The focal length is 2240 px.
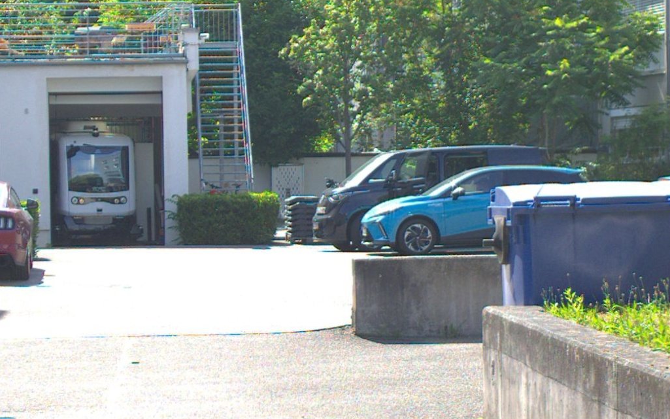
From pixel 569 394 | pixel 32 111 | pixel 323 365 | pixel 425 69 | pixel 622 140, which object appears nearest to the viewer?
pixel 569 394

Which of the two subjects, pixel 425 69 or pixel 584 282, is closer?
pixel 584 282

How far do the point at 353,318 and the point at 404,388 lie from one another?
7.49 meters

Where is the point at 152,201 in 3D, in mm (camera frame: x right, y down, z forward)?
(-4010, -190, 49237)

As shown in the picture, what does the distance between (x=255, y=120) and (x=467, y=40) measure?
5.92m

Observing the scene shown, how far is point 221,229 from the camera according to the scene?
149 feet

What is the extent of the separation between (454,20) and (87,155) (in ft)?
35.1

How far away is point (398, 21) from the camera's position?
5403 cm

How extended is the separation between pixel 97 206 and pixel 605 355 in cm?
4005

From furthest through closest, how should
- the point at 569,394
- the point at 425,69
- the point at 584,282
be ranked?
the point at 425,69 → the point at 584,282 → the point at 569,394

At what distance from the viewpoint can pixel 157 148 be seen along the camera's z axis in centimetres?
5198

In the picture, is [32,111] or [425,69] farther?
[425,69]

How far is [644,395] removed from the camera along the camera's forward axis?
813cm

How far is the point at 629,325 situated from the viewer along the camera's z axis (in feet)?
34.2

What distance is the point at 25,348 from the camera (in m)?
18.5

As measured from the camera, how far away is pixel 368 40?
178 feet

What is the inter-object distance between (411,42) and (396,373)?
1531 inches

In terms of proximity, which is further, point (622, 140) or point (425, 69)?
point (425, 69)

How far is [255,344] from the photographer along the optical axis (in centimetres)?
1866

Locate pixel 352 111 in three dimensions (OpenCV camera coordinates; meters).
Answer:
(0.42, -2.38, 54.57)

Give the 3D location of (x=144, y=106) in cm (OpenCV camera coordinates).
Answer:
(-453, -244, 5308)

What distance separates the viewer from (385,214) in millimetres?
39631

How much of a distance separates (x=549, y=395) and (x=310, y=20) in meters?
49.5
